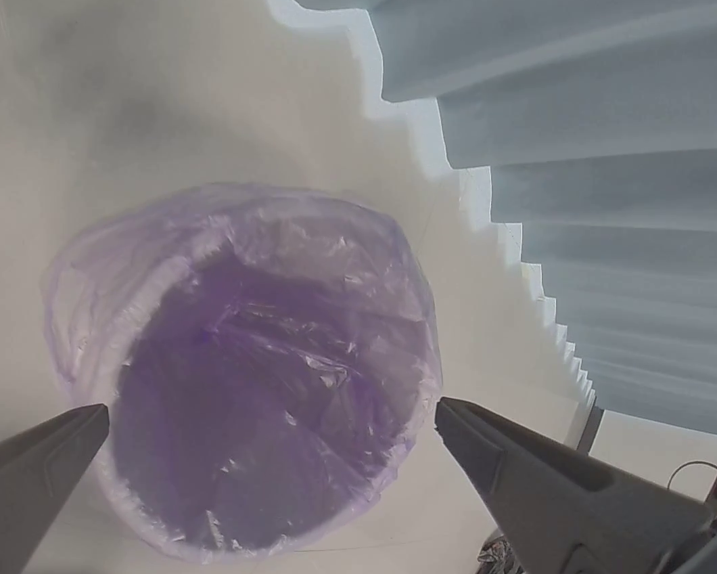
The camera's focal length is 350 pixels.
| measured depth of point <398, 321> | 24.0 cm. |
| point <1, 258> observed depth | 21.7 cm. |
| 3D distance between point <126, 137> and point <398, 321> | 31.7 cm. |
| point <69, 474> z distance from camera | 6.3 cm. |
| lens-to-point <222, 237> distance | 14.1 cm. |
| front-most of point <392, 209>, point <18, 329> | Point <18, 329>. |
